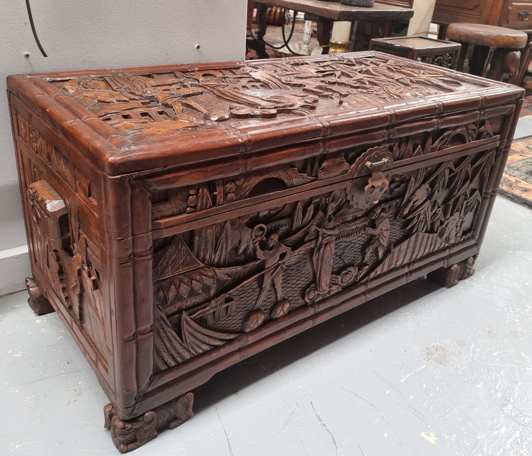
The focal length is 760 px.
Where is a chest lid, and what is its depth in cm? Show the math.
Location: (246, 104)
Edge pixels: (23, 100), (518, 89)
Apparent span = sqrt((518 - 23)**2 + (100 - 89)**2) = 495 px
Actual span ~ 103.9 cm
Distance from the camera = focal length * actual span / apparent span = 760 * 103.9 / 495 = 159.5 cm
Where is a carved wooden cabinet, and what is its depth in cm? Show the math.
Location: (242, 204)
Edge pixels: (34, 264), (514, 126)
Apparent span = sqrt((514 - 34)**2 + (264 - 126)**2) = 499 px
Actual span ~ 103.5 cm
Distance from the camera = focal length * actual span / apparent span = 760 * 103.5 / 499 = 157.6 cm
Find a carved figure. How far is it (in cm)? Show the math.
Location: (324, 250)
Edge pixels: (321, 292), (330, 201)
Apparent span = sqrt((330 - 321)**2 + (292 - 201)**2) = 91 px
Actual span ~ 20.4 cm
Distance from the camera = focal length * actual span / apparent span = 760 * 20.4 / 91 = 170.4 cm
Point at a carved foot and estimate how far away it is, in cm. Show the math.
Location: (147, 422)
Edge pixels: (111, 435), (191, 406)
Apparent span = sqrt((191 - 111)**2 + (435 - 406)**2) = 85 px
Actual span ~ 17.0 cm
Distance from the camera = focal length * actual span / apparent span = 760 * 17.0 / 85 = 152.0 cm
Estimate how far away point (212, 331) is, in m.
1.569
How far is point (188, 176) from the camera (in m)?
1.366
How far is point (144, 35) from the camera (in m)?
1.823
